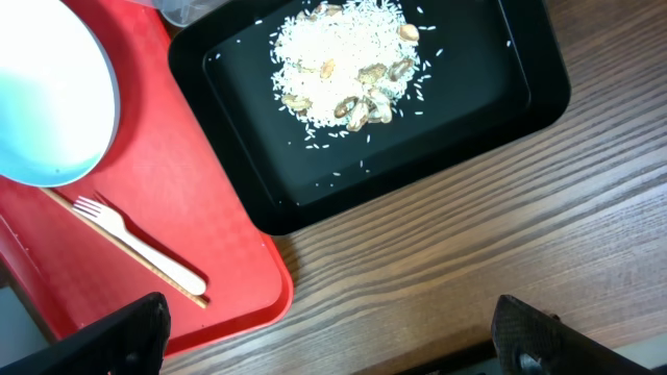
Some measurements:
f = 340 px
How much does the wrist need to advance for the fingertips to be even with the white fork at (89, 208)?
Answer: 0.238 m
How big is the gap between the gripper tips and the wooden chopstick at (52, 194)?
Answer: 0.390 m
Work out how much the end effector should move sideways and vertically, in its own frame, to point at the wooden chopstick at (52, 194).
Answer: 0.294 m to the left and 0.082 m down
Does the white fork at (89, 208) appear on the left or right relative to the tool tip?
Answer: Left
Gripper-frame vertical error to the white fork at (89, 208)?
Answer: 0.097 m down
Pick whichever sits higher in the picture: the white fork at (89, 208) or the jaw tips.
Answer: The white fork at (89, 208)
